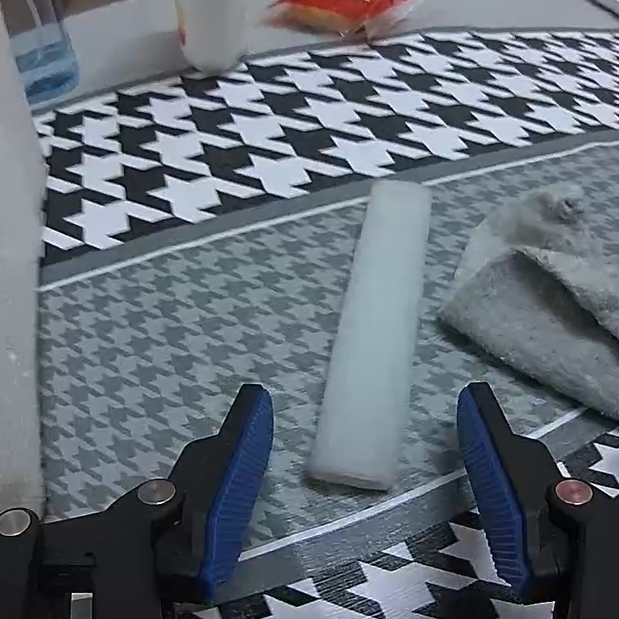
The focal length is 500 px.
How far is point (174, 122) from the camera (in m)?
0.216
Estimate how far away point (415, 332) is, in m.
0.147
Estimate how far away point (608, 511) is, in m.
0.069
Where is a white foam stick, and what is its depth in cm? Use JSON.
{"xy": [379, 318], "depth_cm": 14.5}
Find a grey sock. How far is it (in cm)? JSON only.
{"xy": [588, 318], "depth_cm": 13.8}
